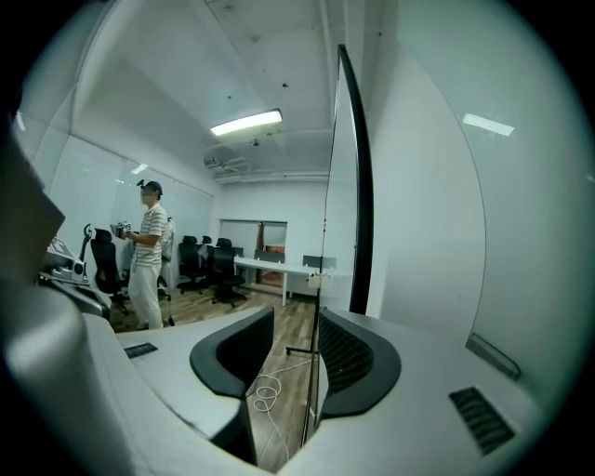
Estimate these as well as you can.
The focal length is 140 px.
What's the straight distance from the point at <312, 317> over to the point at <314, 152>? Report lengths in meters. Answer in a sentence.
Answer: Measured in 3D, the distance from the point at <312, 317> to the point at <314, 152> is 3.55 meters.
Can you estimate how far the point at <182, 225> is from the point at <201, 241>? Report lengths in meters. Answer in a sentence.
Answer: The actual distance between the point at <201, 241> and the point at <182, 225> is close to 0.69 meters.
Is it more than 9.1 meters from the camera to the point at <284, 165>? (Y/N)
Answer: N.
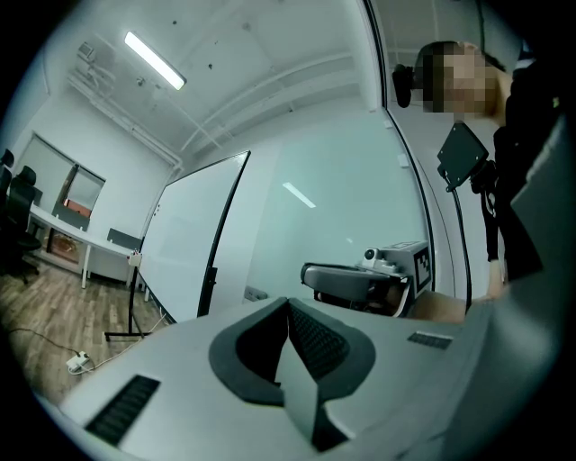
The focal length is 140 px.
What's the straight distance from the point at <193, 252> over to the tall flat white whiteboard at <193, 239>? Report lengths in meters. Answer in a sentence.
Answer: Measured in 3D, the distance from the point at <193, 252> to the tall flat white whiteboard at <193, 239> is 0.07 meters.
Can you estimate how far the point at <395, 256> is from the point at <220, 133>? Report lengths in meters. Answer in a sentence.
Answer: The actual distance between the point at <220, 133> and the point at <395, 256> is close to 3.18 meters.
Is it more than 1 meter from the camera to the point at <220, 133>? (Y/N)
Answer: Y.
